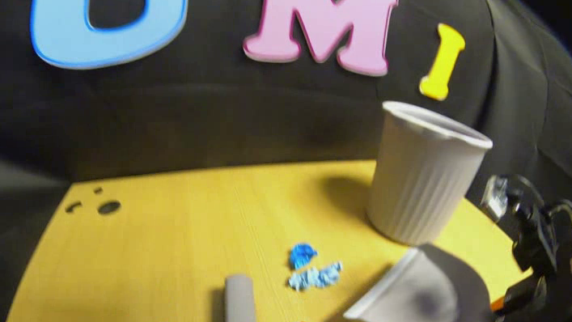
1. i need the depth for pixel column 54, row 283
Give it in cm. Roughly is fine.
24cm
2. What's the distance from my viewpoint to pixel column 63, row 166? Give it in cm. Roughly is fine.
41cm
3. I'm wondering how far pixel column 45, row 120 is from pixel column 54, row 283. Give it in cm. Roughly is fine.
36cm
